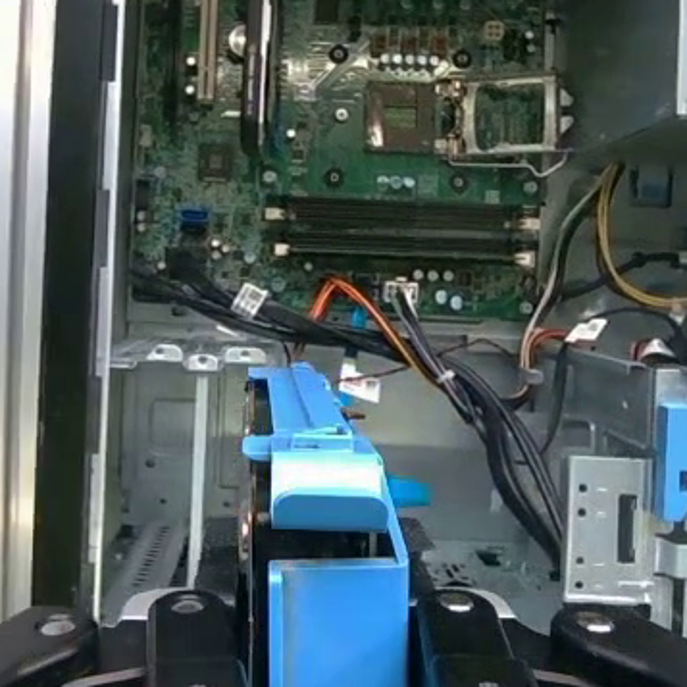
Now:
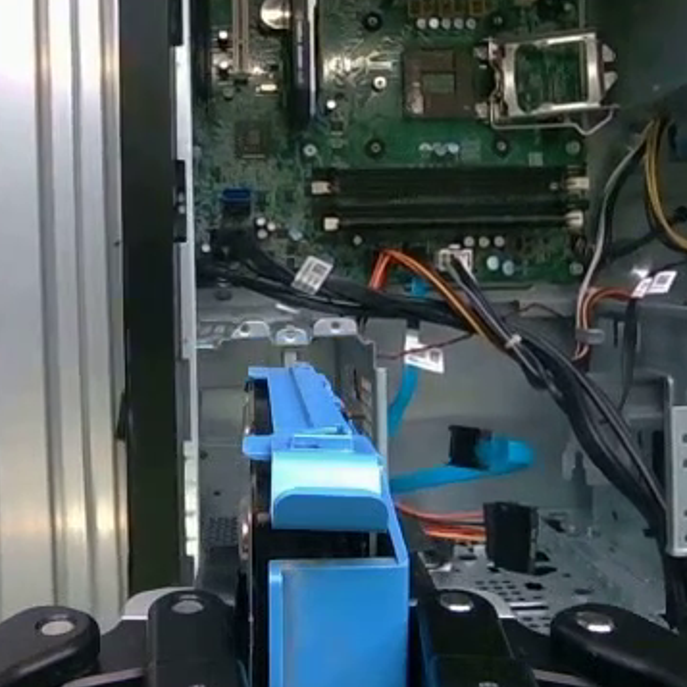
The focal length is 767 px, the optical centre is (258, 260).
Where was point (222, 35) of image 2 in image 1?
[189, 61]
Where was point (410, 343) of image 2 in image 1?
[347, 371]
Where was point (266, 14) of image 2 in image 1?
[234, 42]
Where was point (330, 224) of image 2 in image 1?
[280, 249]
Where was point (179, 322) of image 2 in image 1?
[95, 337]
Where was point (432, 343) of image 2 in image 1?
[368, 373]
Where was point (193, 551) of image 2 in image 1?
[96, 558]
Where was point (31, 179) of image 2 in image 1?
[5, 189]
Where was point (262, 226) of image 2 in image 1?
[217, 247]
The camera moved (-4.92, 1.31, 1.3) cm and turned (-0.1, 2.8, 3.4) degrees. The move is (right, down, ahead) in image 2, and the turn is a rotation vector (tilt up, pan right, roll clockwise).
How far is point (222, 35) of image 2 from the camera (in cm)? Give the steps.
In image 1: (189, 61)
Lens distortion: small
Corrected for the turn = (189, 61) rotated by (0.1, -2.8, -3.4) degrees = (139, 64)
Shift in x = 139 - 222 = -83 px
Pixels from centre = 139 - 258 = -119 px
Depth = (focal length × move right - pixels from centre × move ahead) / shift = (767 × (-4.92) - (-119) × 1.3) / (-83) = (-3773.64 - (-154.7)) / (-83) = -3618.94 / (-83) = 43.6 cm
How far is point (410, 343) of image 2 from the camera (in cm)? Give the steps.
In image 1: (347, 371)
Lens distortion: small
Corrected for the turn = (347, 371) rotated by (0.1, -2.8, -3.4) degrees = (316, 365)
Shift in x = 316 - 410 = -94 px
Pixels from centre = 316 - 258 = 58 px
Depth = (focal length × move right - pixels from centre × move ahead) / shift = (767 × (-4.92) - 58 × 1.3) / (-94) = (-3773.64 - 75.4) / (-94) = -3849.04 / (-94) = 40.9 cm
